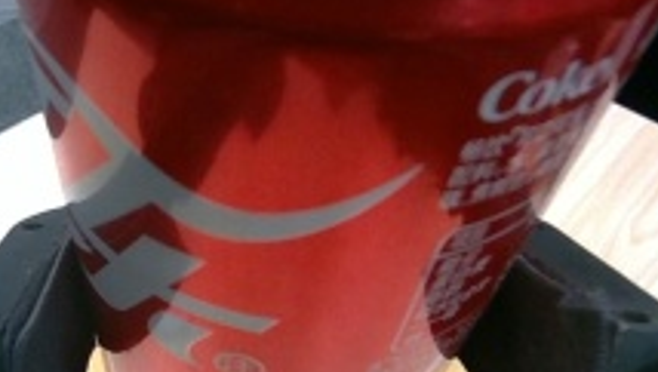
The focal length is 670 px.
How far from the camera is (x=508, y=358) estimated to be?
9.2 cm

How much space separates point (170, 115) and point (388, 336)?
0.112 feet

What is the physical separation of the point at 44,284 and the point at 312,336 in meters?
0.03

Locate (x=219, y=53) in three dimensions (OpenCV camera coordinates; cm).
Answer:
(-0.8, -0.9, 4.6)

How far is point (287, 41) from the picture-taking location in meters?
0.04

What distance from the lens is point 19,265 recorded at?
0.08 metres

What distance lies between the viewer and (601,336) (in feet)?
0.25

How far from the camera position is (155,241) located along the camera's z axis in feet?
0.20

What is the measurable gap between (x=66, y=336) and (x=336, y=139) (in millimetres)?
51

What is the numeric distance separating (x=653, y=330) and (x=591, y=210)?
1.327 ft

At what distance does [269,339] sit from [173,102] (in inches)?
1.13

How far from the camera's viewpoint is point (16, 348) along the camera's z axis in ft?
0.22

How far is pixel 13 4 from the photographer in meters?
1.63

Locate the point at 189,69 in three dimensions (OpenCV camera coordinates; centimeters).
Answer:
(-1.0, -0.8, 4.8)

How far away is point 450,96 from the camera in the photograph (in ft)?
0.16

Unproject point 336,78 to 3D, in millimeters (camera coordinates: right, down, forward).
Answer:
(0, -7, 47)

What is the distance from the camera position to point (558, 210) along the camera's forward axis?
1.485 feet
